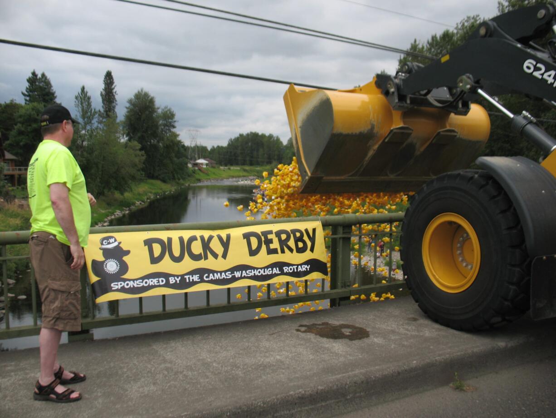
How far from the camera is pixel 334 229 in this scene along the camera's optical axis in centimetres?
515

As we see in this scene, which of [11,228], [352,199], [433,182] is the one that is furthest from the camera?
[11,228]

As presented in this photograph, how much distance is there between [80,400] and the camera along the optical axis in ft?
9.56

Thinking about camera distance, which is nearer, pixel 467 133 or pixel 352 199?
pixel 467 133

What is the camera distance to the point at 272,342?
12.9 ft

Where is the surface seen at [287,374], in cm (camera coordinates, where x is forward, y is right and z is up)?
(324, 7, -117)

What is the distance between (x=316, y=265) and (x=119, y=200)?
173 ft

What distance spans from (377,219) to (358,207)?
2.99 metres

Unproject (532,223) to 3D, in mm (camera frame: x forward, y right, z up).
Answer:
(3318, 1851, -107)

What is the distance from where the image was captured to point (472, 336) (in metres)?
3.90

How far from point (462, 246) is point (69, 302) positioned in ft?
11.2

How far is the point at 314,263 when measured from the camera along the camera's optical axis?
16.3ft

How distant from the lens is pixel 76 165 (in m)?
3.00

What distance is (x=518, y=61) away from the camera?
3.84m

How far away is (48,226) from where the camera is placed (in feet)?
9.59

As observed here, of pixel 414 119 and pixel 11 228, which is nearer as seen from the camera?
pixel 414 119

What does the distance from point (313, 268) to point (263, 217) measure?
4591 mm

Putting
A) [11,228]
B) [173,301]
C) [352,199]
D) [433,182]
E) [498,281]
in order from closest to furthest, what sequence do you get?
1. [498,281]
2. [433,182]
3. [352,199]
4. [173,301]
5. [11,228]

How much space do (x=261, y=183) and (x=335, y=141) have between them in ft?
13.0

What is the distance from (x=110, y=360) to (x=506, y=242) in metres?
3.20

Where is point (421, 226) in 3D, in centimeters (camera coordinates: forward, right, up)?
(434, 137, -17)

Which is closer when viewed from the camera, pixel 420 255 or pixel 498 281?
pixel 498 281

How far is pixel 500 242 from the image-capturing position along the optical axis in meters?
3.53
